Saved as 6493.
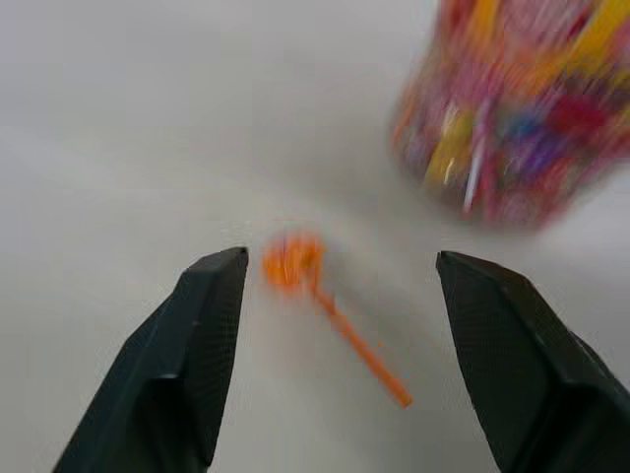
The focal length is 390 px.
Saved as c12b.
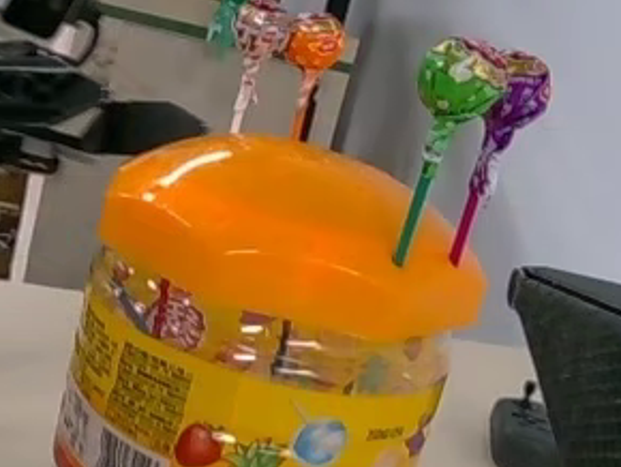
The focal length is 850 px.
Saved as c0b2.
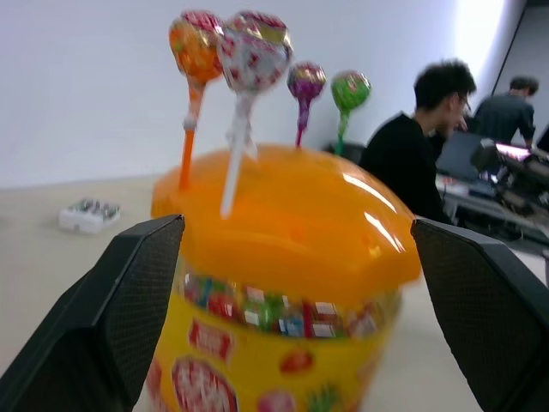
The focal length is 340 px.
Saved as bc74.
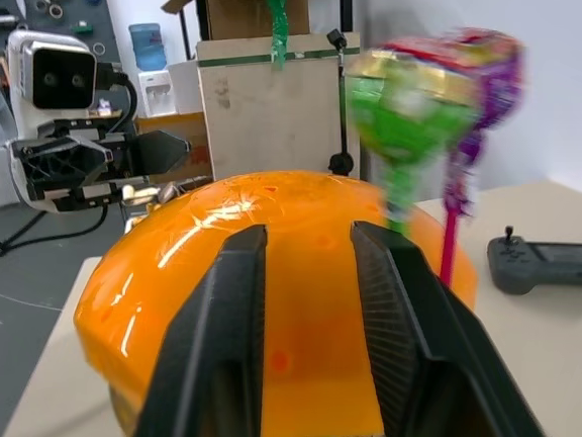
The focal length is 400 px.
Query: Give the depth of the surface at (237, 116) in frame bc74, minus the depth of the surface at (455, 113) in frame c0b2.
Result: -0.148 metres
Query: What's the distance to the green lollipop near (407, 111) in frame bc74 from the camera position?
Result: approx. 0.109 metres
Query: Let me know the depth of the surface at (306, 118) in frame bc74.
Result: approx. 1.018 metres
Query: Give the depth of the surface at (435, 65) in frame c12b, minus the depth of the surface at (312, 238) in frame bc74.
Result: 0.151 metres
